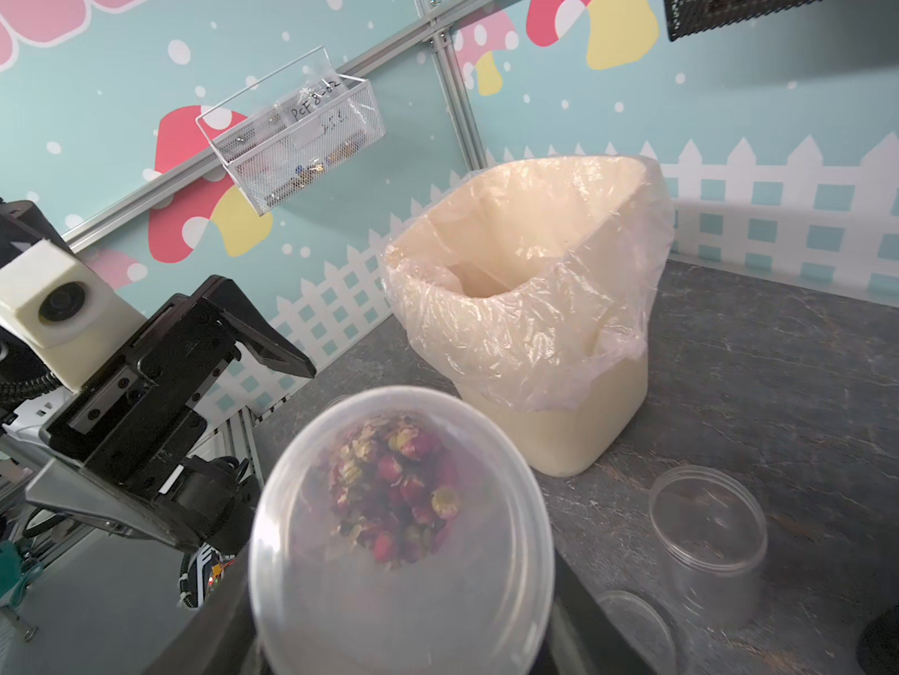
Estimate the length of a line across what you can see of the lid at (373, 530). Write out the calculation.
True size ~ 5.4 cm
Opposite edges: (253, 530), (550, 530)
Size in the image = 550 - 253 = 297 px
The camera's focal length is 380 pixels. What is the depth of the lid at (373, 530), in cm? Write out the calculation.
Distance from the camera = focal length * true size / size in the image = 380 * 5.4 / 297 = 6.9 cm
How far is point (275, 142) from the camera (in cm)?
54.6
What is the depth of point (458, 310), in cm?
28.8
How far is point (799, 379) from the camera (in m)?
0.394
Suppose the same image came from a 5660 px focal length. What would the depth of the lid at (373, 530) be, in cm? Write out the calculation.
Distance from the camera = focal length * true size / size in the image = 5660 * 5.4 / 297 = 102.9 cm
